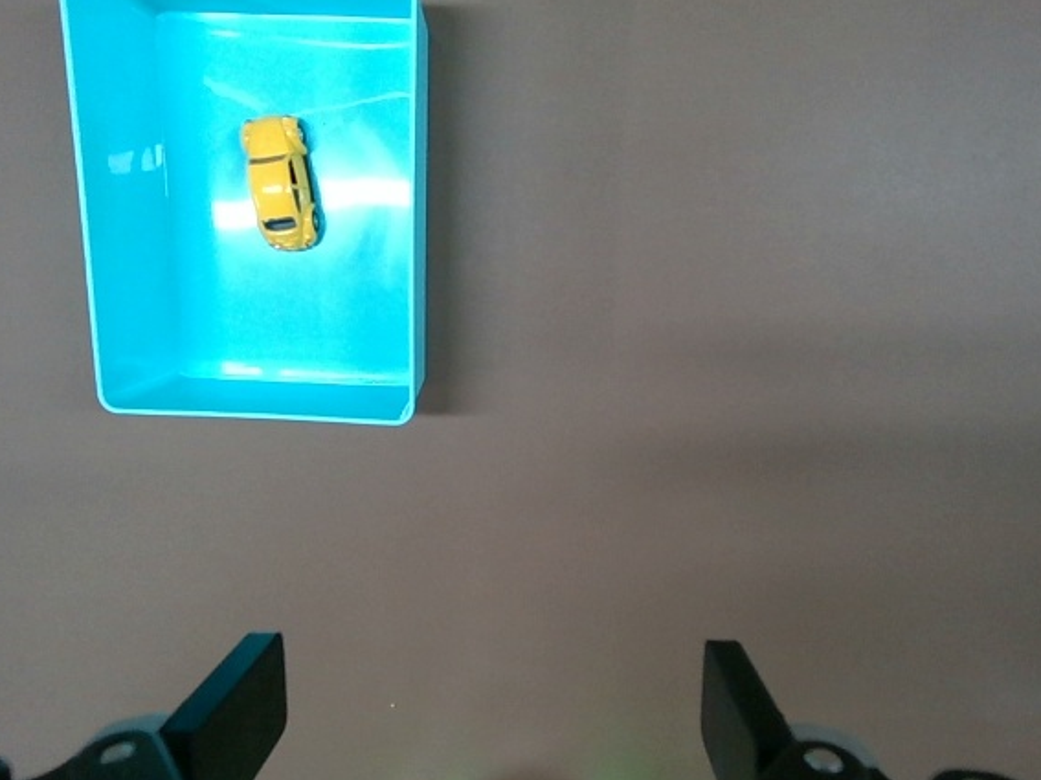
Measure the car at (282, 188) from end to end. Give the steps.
True span ≈ 10.5 cm
Opposite edges: (269, 116), (293, 249)
Span in pixels = √((293 - 269)² + (249 - 116)²) = 135 px
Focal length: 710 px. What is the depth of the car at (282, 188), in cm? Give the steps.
Depth = focal length · true span / span in pixels = 710 · 10.5 / 135 = 55.2 cm
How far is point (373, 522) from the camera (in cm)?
65.6
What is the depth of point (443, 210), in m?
0.596
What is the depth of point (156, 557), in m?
0.667
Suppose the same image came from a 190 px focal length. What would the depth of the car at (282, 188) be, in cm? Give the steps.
Depth = focal length · true span / span in pixels = 190 · 10.5 / 135 = 14.8 cm
